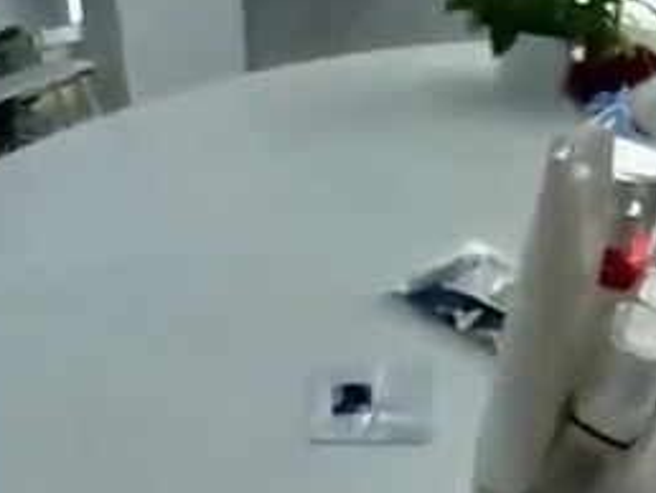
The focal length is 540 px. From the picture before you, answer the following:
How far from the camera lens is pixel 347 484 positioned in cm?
24.9

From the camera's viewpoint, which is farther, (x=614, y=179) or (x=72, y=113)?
(x=72, y=113)

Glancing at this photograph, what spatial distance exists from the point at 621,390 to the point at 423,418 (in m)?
0.14

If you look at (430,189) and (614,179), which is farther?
(430,189)

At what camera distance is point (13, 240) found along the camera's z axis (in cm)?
54.8

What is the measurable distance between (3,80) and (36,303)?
8.792 feet

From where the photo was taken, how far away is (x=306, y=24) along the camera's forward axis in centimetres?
304.8

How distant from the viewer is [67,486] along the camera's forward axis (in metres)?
0.26

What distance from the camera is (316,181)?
0.58 meters

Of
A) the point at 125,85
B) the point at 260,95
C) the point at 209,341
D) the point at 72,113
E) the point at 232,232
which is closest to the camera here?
the point at 209,341

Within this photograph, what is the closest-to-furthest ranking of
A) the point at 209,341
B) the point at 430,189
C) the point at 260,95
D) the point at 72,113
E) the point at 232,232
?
the point at 209,341 < the point at 232,232 < the point at 430,189 < the point at 260,95 < the point at 72,113

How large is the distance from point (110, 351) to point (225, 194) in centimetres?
25.1

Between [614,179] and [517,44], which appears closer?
[614,179]

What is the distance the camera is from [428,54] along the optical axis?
1322 mm

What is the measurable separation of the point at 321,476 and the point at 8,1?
5.65m

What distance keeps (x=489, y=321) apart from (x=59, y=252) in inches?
16.19

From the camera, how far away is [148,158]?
0.71m

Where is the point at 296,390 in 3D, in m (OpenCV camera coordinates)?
(-0.019, 0.084, 0.310)

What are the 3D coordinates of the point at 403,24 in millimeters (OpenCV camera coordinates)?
(362, -1219, 2720)

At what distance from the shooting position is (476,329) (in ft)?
1.13

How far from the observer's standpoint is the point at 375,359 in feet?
1.07

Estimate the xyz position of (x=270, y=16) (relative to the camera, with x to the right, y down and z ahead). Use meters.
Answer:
(-0.374, -1.456, 3.146)

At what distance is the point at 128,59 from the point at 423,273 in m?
2.53
